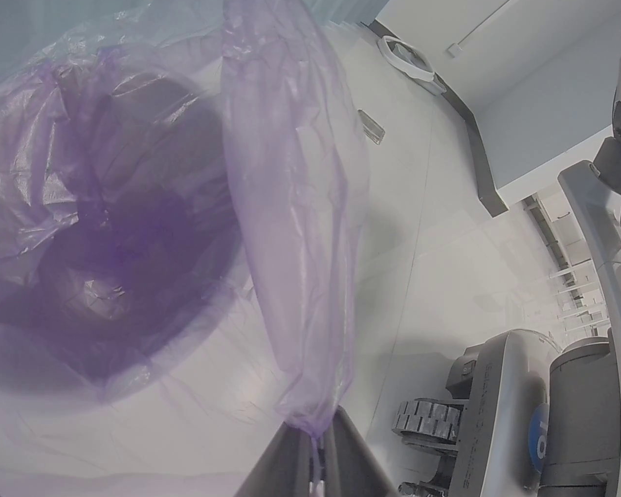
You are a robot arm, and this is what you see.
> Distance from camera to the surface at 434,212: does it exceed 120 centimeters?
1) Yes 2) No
2)
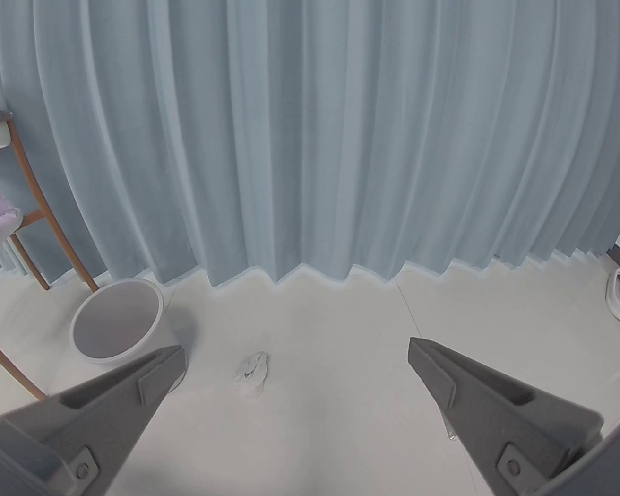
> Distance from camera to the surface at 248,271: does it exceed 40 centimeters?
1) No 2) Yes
2)
